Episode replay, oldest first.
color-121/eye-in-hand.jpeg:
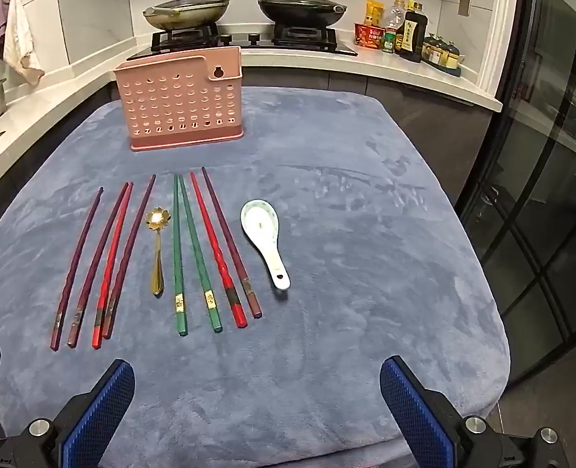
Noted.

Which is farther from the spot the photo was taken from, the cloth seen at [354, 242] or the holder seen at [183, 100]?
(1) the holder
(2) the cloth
1
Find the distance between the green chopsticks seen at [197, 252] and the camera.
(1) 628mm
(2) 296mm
2
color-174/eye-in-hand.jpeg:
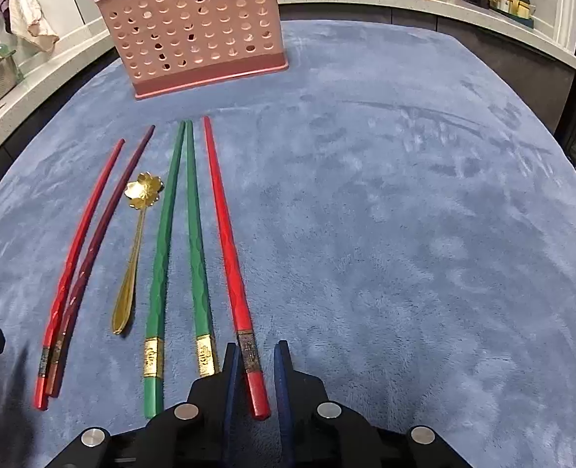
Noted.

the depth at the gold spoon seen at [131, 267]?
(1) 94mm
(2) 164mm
2
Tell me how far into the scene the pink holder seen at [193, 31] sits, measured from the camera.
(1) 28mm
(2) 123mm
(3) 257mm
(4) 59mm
3
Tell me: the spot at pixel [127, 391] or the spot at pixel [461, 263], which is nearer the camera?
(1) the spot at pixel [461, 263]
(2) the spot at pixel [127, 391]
2
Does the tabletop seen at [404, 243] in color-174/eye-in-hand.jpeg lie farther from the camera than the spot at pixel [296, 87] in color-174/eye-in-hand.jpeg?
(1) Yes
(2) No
2
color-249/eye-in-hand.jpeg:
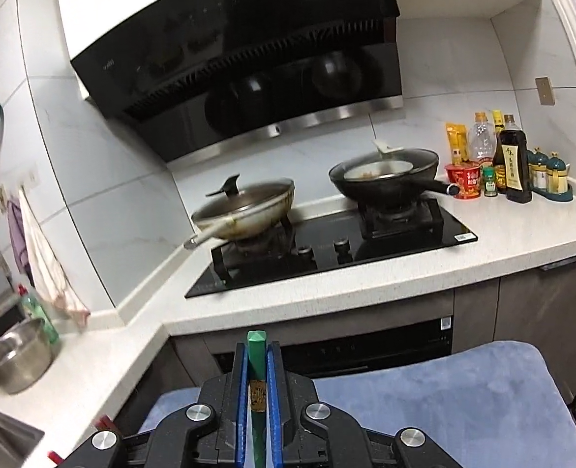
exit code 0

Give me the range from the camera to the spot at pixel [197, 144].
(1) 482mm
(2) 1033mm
2
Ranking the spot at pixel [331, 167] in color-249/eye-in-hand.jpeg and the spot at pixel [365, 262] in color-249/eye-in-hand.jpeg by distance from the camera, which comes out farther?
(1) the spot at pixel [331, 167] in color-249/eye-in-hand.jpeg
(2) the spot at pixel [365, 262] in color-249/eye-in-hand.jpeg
1
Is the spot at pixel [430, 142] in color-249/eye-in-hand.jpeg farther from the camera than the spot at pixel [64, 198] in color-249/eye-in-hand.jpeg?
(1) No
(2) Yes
2
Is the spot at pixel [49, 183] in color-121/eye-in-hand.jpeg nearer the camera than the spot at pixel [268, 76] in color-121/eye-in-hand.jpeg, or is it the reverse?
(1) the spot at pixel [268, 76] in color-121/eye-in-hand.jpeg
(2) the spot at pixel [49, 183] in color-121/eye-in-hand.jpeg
2
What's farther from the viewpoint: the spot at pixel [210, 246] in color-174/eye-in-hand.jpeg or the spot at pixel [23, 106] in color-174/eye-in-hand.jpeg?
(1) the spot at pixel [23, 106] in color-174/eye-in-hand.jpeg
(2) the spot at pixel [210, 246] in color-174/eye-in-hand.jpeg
1
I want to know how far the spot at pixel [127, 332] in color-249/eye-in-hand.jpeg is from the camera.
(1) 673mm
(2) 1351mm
1
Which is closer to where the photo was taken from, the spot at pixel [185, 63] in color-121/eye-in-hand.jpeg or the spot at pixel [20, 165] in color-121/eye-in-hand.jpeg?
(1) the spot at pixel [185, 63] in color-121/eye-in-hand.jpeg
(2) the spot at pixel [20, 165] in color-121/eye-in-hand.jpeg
1
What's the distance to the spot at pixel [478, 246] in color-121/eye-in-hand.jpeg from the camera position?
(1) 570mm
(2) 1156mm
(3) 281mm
2
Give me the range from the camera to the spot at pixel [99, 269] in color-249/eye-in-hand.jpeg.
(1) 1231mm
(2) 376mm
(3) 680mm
3
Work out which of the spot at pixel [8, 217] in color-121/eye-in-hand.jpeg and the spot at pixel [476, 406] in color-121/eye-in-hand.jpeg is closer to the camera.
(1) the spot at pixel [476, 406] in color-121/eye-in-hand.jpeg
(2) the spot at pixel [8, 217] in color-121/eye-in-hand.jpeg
1
